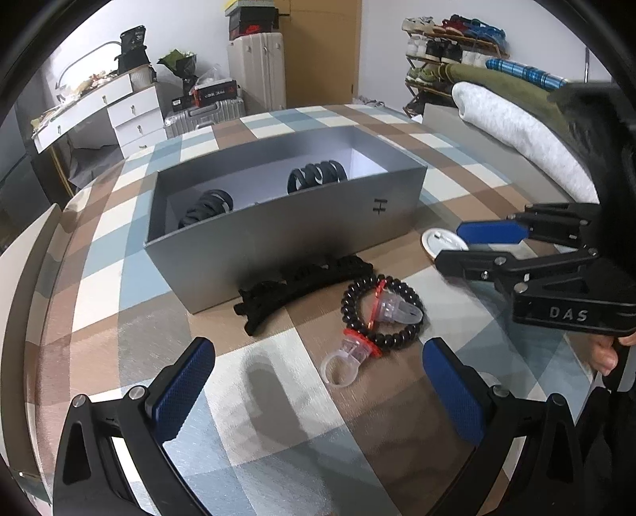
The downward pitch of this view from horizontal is 48 deg.
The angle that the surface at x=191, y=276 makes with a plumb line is 1 deg.
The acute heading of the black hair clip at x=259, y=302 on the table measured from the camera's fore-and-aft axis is 58 deg.
